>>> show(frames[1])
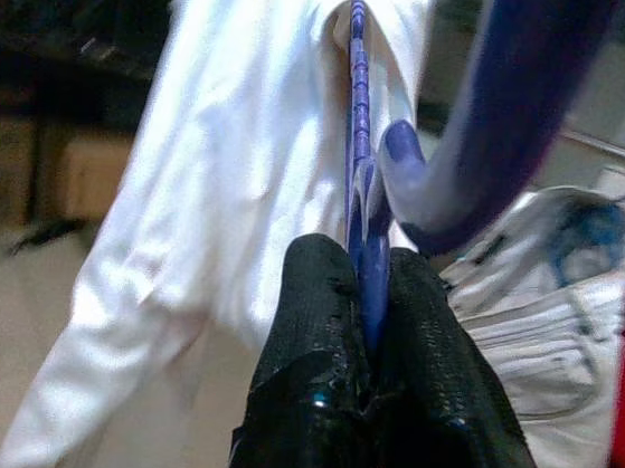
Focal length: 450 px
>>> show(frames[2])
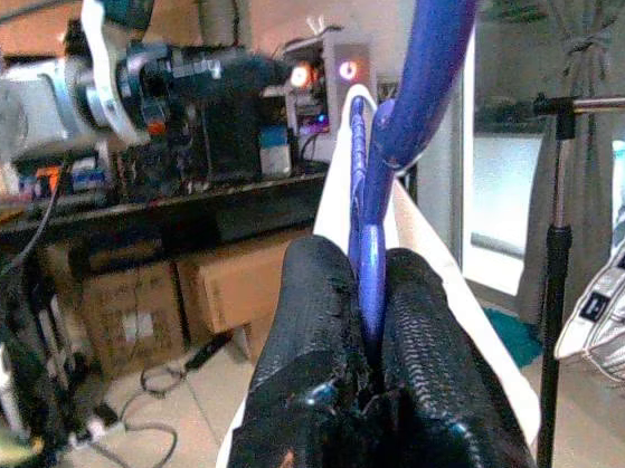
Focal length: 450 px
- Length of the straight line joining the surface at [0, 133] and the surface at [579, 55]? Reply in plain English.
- The vector from the surface at [0, 133] to the surface at [579, 55] has a length of 56.6 inches.
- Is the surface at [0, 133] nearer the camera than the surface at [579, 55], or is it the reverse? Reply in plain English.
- In this photo, of the surface at [0, 133] and the surface at [579, 55], the one closer to the camera is the surface at [0, 133].
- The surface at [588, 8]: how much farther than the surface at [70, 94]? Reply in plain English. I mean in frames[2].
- Measured from the camera, the surface at [588, 8] sits behind the surface at [70, 94] by 34.7 inches.
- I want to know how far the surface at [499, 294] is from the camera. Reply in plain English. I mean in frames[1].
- The surface at [499, 294] sits 25.8 inches from the camera.
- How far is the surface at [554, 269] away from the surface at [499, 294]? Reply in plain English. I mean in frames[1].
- Going straight from the surface at [554, 269] to the surface at [499, 294] covers 3.3 inches.
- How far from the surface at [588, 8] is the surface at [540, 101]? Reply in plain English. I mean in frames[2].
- The real-world distance between the surface at [540, 101] and the surface at [588, 8] is approximately 32.5 inches.
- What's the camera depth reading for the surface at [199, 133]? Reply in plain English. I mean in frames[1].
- The distance between the lens and the surface at [199, 133] is 9.1 inches.
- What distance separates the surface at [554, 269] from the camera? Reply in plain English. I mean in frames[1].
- In camera coordinates, the surface at [554, 269] has a depth of 23.8 inches.
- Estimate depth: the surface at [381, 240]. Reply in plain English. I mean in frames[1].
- The scene depth at the surface at [381, 240] is 3.2 inches.
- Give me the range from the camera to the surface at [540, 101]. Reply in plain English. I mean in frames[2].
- The camera sees the surface at [540, 101] at a depth of 25.1 inches.
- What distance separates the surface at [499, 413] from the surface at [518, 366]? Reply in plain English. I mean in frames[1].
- A straight line from the surface at [499, 413] to the surface at [518, 366] would be 17.6 inches long.
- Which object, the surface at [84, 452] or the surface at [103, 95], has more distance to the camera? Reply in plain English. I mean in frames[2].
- Of the surface at [84, 452] and the surface at [103, 95], the one farther from the camera is the surface at [84, 452].
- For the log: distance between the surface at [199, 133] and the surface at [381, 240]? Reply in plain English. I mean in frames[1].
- Going straight from the surface at [199, 133] to the surface at [381, 240] covers 6.8 inches.
